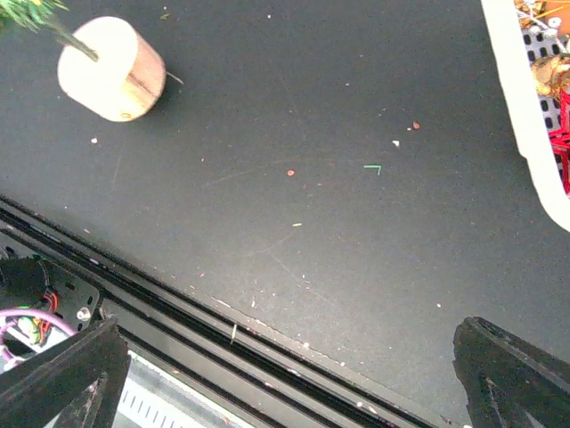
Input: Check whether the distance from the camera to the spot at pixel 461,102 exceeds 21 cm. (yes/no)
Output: yes
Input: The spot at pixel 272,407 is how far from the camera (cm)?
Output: approximately 35.9 cm
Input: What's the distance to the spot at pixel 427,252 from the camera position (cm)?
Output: approximately 32.8 cm
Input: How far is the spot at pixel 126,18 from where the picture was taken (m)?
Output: approximately 0.441 m
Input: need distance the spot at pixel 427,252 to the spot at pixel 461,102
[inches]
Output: approximately 5.8 in
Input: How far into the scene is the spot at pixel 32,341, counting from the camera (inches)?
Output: approximately 16.8 in
